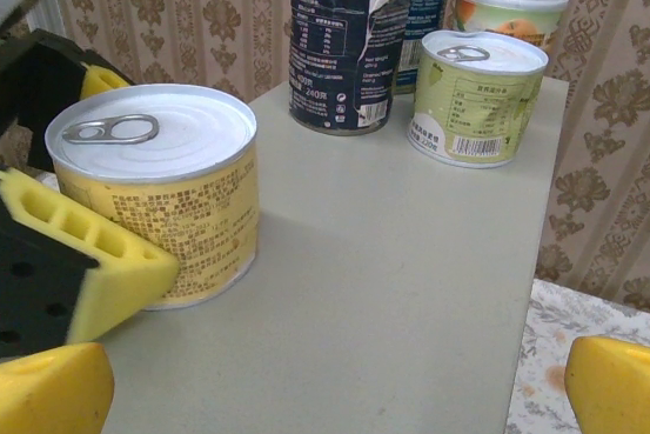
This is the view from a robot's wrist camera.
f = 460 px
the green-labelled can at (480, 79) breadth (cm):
7.0
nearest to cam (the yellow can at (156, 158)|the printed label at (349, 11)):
yellow can
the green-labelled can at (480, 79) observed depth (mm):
250
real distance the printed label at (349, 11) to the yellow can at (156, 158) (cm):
15.3
